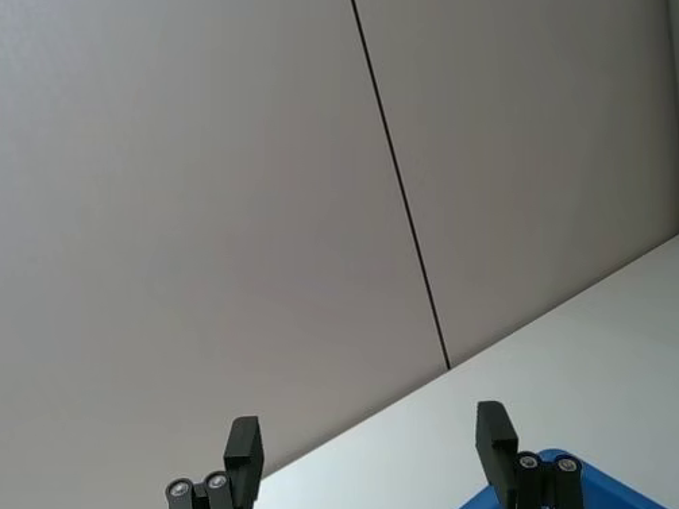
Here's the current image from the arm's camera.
Nearer to camera: the point at column 312, row 177, or the point at column 149, row 62?
Answer:
point at column 149, row 62
What's the straight distance from the point at column 222, row 396 over to the point at column 195, row 174 in cm? Just the number.
Answer:
20.7
Estimate depth: the point at column 278, row 223. Report lengths in cm. Just the number.
Answer:
49.9
Let me know the depth of the point at column 222, row 396. Report lengths in cm. Just the number.
Answer:
50.2
Please tell me the depth of the point at column 455, row 478 as seen from the camera. Report lengths in cm. Just the number.
Answer:
45.6
What's the distance to the point at column 195, row 174 from the camera position in cm? Just the number.
Answer:
45.9
What's the distance from my viewpoint to the point at column 292, row 331 in cm? Just the number.
Answer:
52.3
